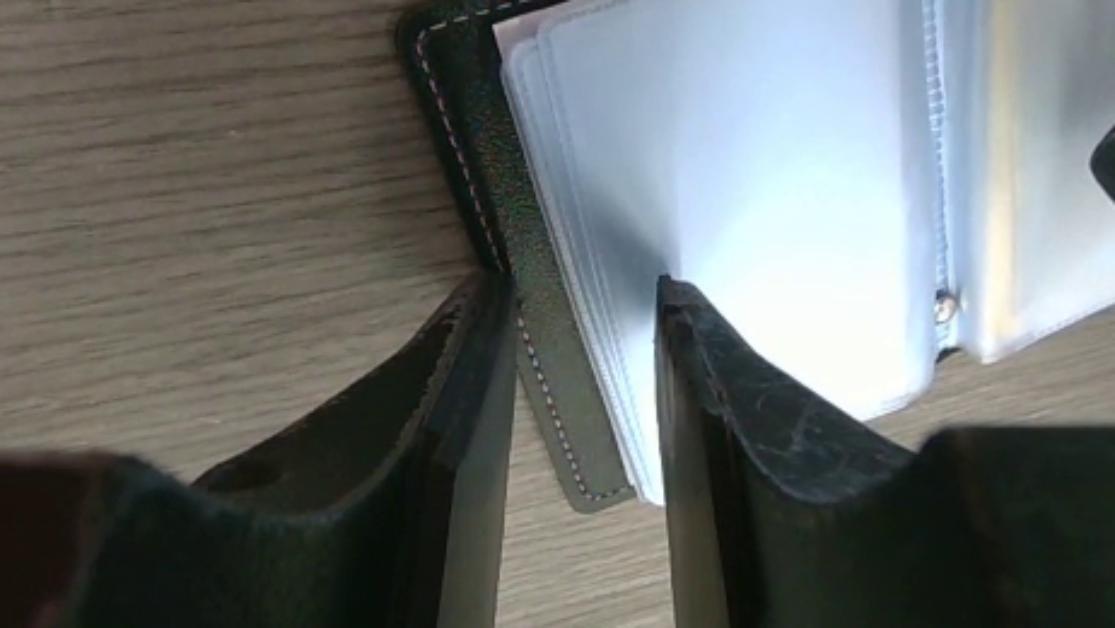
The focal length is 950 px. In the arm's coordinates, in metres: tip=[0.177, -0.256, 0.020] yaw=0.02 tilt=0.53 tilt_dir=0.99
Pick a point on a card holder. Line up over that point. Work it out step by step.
Card holder: pixel (824, 105)
Spot straight below the gripper: (578, 294)
Gap right in the image: about 0.040 m
Gap up in the image: about 0.027 m
Image right, in the arm's axes = (cos(yaw), sin(yaw)) = (cos(0.02), sin(0.02)) = (1.000, 0.020)
Image up, in the arm's axes = (-sin(yaw), cos(yaw)) = (-0.020, 1.000)
Move = gap right * image right + gap up * image up = 0.040 * (1.000, 0.020) + 0.027 * (-0.020, 1.000) = (0.039, 0.028) m
Target = tip + move = (0.177, -0.256) + (0.039, 0.028) = (0.216, -0.228) m
Distance to move = sqrt(0.039^2 + 0.028^2) = 0.048 m
Lined up before the move (within 0.02 m)? 0.048 >= 0.02, so no
